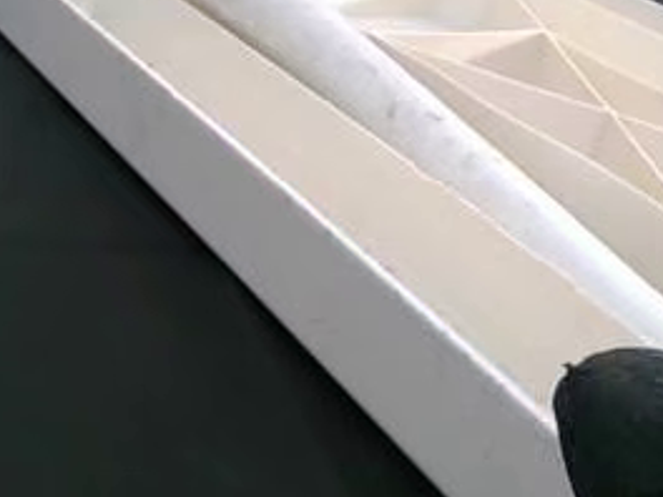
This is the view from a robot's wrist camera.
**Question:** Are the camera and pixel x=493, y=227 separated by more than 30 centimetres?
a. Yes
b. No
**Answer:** b

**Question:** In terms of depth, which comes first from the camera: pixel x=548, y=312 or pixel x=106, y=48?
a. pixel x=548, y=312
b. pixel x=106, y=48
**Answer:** a

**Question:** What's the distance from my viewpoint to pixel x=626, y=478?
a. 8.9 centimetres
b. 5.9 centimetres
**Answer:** a

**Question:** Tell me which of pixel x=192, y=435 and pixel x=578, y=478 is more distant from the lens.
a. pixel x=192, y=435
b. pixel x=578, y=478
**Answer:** a

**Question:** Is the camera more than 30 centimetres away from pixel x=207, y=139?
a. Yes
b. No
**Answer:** b

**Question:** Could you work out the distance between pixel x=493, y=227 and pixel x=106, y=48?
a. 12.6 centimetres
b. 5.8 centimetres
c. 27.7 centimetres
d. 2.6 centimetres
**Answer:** a

